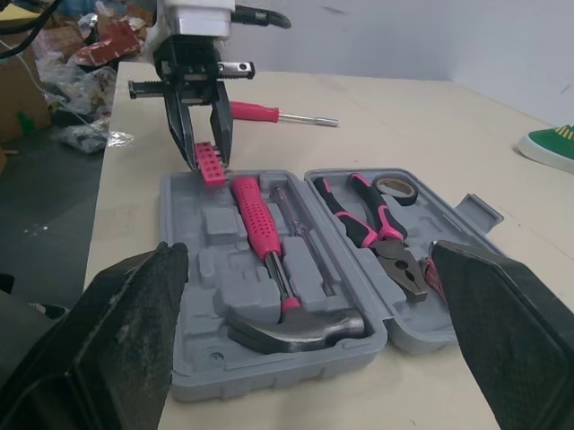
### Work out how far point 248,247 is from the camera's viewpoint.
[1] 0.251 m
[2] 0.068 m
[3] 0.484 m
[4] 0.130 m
[1]

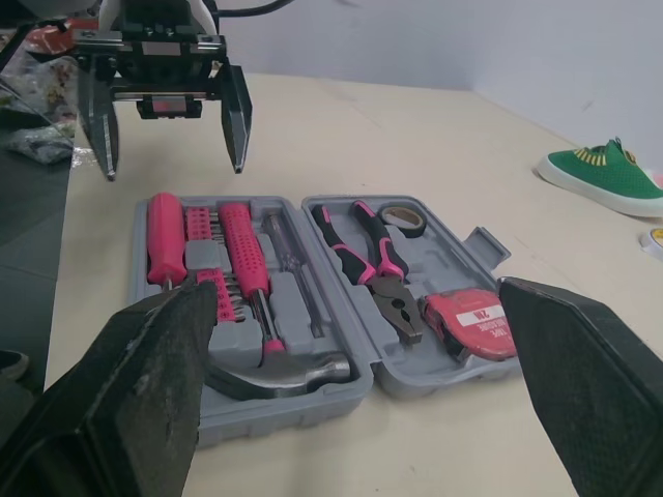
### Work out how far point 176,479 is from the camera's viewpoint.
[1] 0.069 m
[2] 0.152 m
[1]

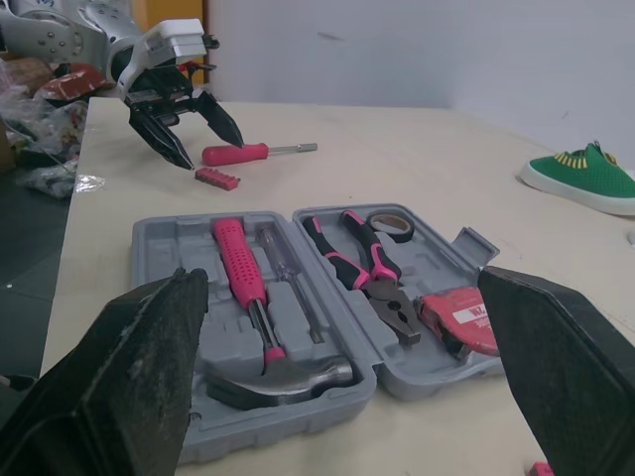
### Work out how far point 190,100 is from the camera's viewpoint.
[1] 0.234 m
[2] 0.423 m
[2]

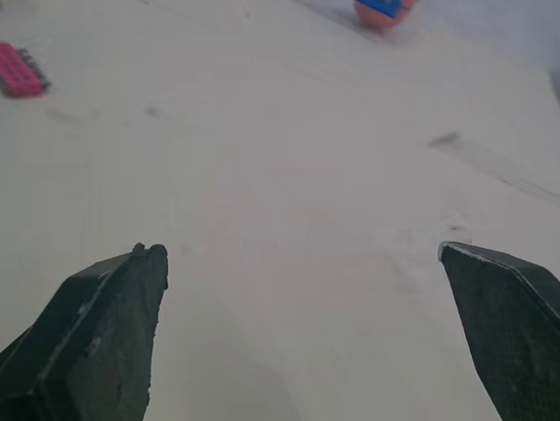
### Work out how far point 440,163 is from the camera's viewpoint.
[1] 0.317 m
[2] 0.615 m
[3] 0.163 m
[1]

